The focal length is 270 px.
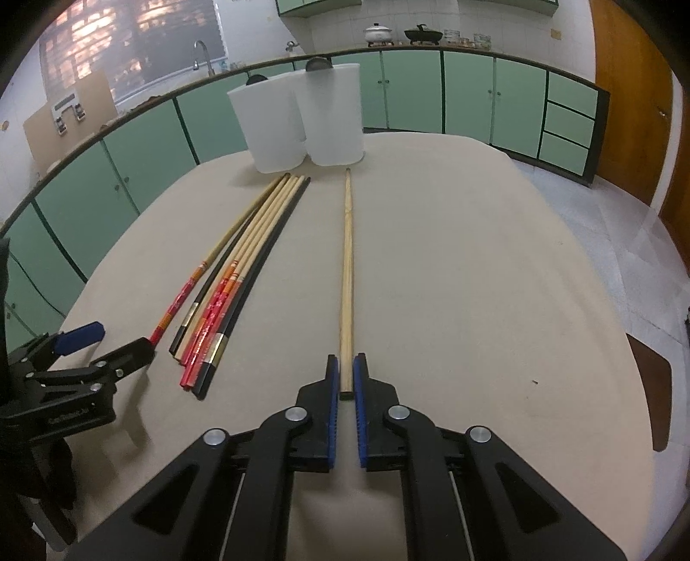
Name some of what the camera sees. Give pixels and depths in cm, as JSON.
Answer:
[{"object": "plain wooden chopstick", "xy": [346, 276], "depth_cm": 16.4}]

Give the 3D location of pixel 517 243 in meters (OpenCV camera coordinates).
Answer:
(0.130, -0.038, 0.167)

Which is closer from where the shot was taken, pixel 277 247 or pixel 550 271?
pixel 550 271

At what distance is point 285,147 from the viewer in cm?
27.8

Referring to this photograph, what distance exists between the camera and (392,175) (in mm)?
253

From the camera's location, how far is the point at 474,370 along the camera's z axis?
115mm

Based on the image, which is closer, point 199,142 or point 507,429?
point 507,429

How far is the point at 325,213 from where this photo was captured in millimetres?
219

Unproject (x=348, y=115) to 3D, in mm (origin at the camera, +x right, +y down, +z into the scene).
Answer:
(3, -192, 238)

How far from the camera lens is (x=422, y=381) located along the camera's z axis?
0.116 metres

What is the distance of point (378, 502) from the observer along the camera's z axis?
82mm

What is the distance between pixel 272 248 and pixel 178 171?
1370 millimetres

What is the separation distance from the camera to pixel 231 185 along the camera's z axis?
0.306 metres

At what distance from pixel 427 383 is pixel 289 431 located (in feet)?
0.236

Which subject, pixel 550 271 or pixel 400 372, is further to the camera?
pixel 550 271

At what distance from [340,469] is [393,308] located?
0.291 feet

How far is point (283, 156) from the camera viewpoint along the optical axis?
287mm

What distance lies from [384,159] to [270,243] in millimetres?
184
